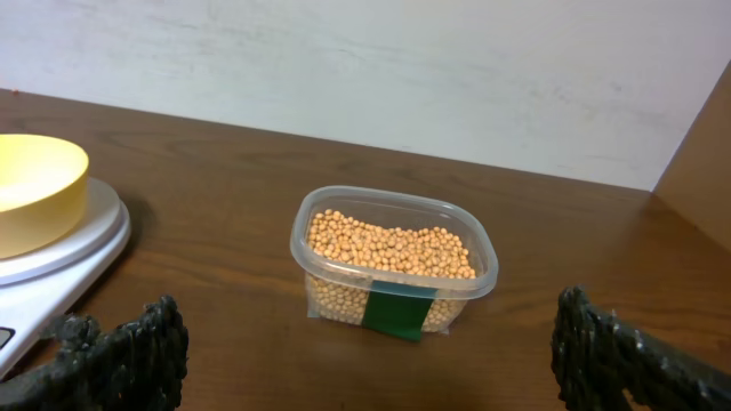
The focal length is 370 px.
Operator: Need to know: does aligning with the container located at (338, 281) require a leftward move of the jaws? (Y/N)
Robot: Y.
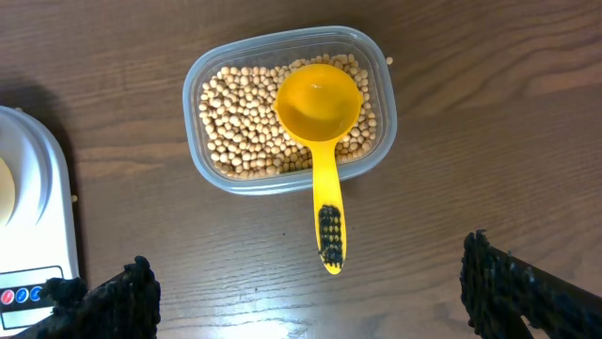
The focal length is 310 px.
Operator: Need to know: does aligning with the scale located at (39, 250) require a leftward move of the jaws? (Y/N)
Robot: Y.
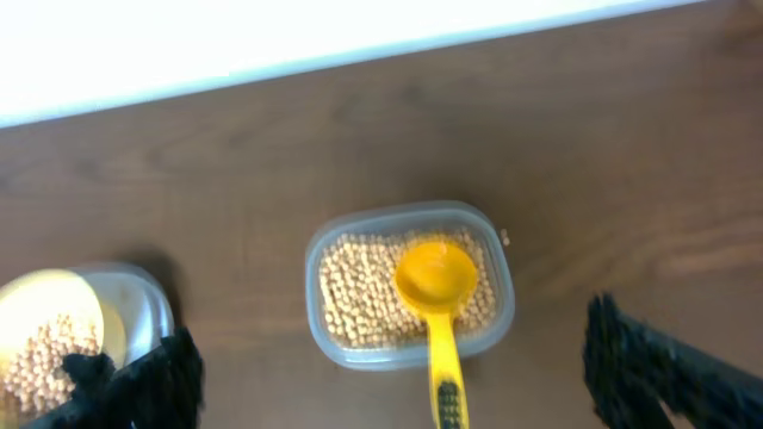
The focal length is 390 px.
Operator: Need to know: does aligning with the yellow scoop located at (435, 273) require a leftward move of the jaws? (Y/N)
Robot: N.
